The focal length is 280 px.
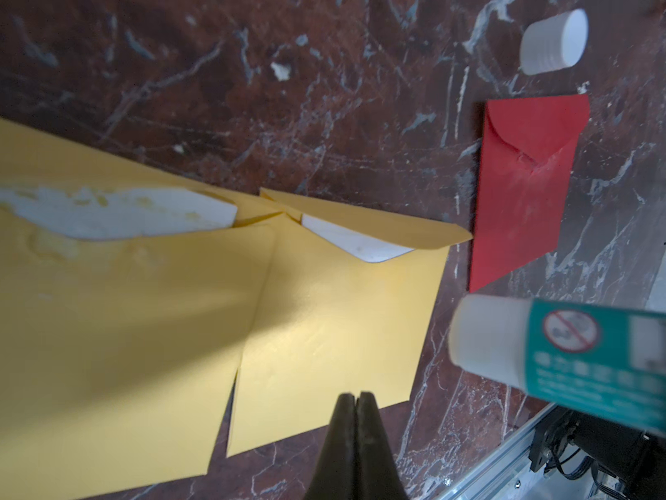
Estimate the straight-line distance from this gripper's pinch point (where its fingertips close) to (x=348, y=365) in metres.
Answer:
0.05

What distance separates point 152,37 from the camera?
0.08 metres

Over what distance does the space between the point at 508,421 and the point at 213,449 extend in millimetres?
287

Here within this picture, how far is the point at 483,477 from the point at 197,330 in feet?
1.08

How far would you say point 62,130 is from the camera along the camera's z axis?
0.08m

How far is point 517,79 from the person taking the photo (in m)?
0.15

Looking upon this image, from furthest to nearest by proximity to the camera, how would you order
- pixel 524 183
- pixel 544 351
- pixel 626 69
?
pixel 626 69 → pixel 524 183 → pixel 544 351

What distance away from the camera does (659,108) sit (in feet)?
0.84

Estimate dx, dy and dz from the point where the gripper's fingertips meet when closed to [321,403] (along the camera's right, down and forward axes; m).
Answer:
(-0.014, 0.024, 0.051)

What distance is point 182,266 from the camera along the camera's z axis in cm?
9.8

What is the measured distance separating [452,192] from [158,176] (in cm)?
13.4

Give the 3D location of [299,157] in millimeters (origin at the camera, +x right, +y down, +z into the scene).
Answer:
(-12, -33, 108)

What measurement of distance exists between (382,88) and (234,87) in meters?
0.06

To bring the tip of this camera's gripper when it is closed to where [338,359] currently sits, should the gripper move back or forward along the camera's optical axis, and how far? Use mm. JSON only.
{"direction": "forward", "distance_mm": 48}

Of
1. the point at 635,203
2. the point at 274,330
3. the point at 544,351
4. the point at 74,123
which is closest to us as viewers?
the point at 544,351

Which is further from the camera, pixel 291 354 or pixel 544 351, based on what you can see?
pixel 291 354

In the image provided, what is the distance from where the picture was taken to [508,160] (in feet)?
0.53

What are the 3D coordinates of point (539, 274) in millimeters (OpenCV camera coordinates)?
(176, 20, 224)

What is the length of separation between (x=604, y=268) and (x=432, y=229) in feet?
0.99

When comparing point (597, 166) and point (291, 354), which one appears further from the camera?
point (597, 166)

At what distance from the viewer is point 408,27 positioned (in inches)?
4.48

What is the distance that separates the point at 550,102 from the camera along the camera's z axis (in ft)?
0.54

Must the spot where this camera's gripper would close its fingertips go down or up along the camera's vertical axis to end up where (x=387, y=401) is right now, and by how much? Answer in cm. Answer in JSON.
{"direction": "down", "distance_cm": 3.8}

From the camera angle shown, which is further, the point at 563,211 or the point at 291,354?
the point at 563,211

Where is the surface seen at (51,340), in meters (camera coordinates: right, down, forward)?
(-0.081, 0.025, 0.089)

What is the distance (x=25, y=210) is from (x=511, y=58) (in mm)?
209

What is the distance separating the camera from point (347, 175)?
0.390 feet
